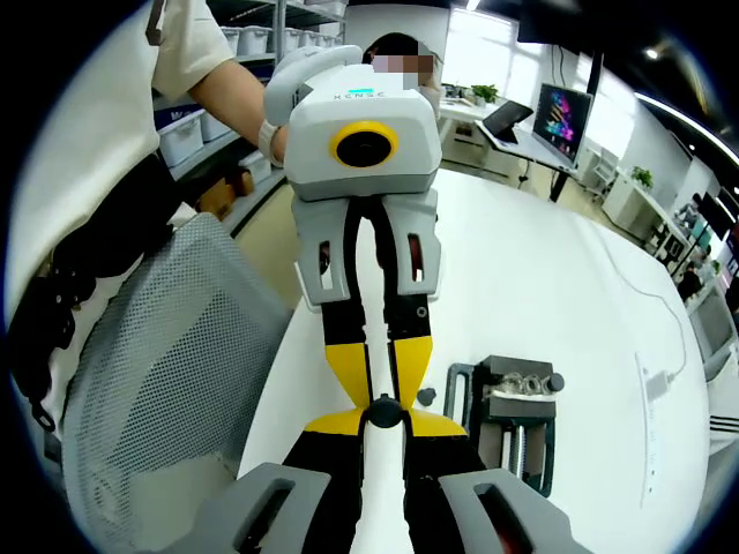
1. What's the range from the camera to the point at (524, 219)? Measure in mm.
444 millimeters
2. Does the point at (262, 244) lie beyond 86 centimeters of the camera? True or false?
true
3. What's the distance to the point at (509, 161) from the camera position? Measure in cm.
229.4 centimeters
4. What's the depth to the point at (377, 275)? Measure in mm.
321 millimeters
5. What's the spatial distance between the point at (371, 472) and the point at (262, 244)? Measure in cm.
157.3 centimeters
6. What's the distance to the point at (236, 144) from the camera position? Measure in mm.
1410 millimeters
